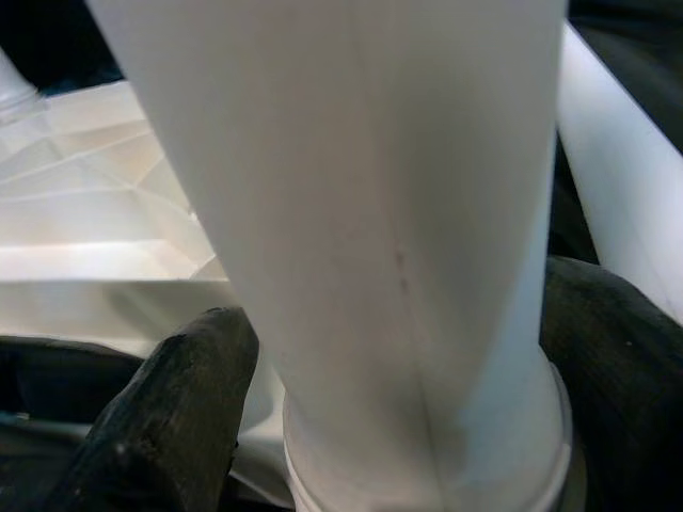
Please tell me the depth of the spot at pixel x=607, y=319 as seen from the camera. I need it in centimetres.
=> 6.5 centimetres
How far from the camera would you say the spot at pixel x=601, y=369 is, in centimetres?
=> 6.3 centimetres
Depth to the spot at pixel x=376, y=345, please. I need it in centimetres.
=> 5.5 centimetres
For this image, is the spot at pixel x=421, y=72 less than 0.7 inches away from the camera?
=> no
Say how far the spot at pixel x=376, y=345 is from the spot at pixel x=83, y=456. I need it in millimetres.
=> 46 millimetres
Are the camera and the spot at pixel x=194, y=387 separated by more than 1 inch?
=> yes
